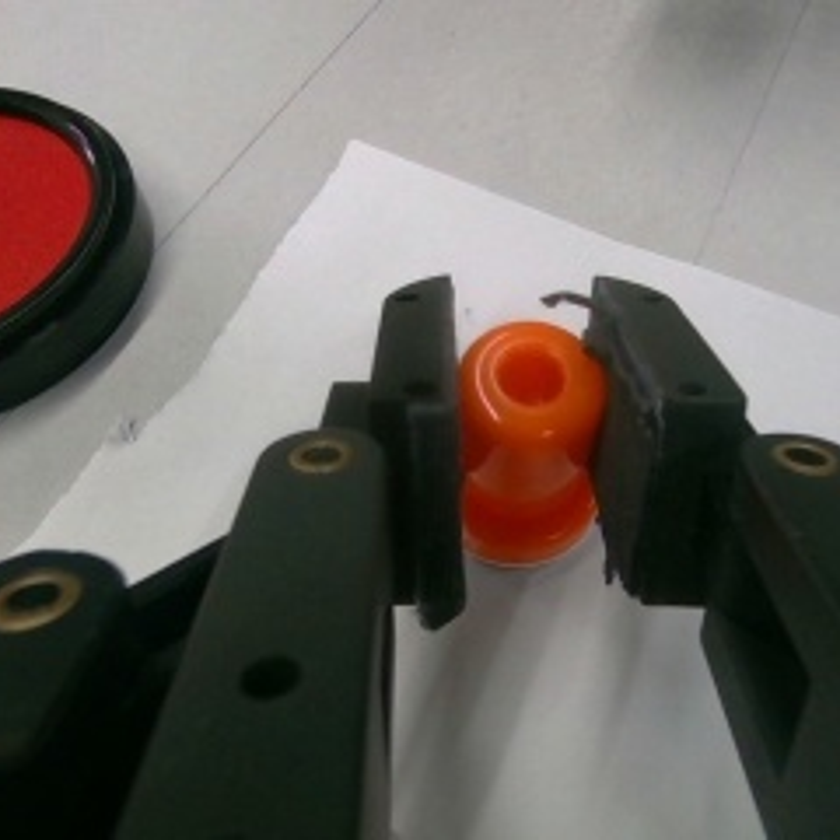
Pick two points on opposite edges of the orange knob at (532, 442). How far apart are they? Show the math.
Real size ~ 3.3 cm
Edges: (532, 323), (532, 561)
Apparent size = 561 - 323 = 238 px
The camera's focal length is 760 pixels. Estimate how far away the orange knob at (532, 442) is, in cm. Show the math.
Distance from the camera = focal length * real size / apparent size = 760 * 3.3 / 238 = 10.5 cm
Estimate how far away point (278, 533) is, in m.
0.062
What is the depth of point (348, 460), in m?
0.072
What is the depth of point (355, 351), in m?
0.130
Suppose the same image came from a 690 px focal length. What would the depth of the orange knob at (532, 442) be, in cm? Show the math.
Distance from the camera = focal length * real size / apparent size = 690 * 3.3 / 238 = 9.6 cm
